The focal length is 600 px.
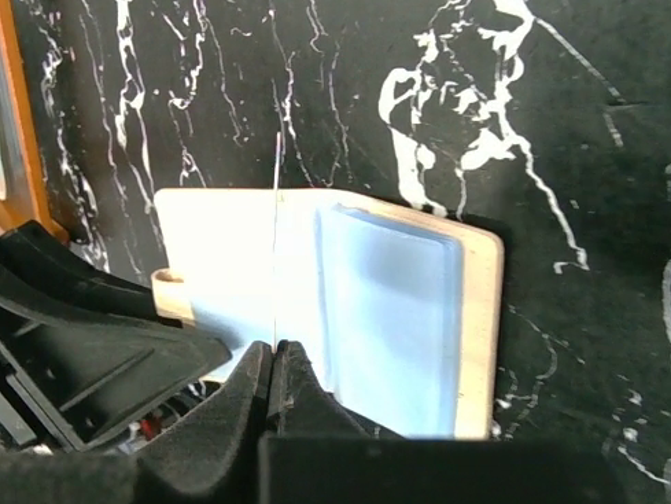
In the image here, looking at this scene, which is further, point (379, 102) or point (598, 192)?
point (379, 102)

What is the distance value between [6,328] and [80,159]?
0.197 metres

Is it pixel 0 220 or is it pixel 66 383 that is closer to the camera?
pixel 66 383

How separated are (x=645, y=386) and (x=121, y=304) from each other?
226 millimetres

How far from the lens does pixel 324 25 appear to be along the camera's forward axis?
0.731 feet

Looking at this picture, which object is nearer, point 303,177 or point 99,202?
point 303,177

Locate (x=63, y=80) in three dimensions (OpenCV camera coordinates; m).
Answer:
(-0.182, -0.115, 0.395)

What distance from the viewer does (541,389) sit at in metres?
0.207

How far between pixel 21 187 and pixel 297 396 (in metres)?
0.443

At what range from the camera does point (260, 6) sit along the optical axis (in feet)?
0.795

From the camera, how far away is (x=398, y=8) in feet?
0.651

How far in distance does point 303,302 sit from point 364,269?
0.038 metres

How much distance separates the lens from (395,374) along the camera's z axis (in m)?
0.246

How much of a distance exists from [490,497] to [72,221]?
496 millimetres

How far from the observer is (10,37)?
38.1cm

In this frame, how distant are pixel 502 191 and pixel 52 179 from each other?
1.308 feet

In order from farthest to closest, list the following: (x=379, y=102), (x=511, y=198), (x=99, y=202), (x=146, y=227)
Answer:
(x=99, y=202) > (x=146, y=227) > (x=379, y=102) > (x=511, y=198)

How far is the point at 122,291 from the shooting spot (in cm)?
29.0

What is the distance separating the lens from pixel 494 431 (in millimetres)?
226

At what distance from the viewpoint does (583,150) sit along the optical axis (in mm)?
171

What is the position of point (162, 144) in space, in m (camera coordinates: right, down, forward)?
(-0.097, -0.060, 0.332)

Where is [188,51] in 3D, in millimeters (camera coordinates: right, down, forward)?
(-71, -95, 286)

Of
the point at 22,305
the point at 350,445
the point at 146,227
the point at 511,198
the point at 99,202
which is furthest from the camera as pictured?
the point at 99,202
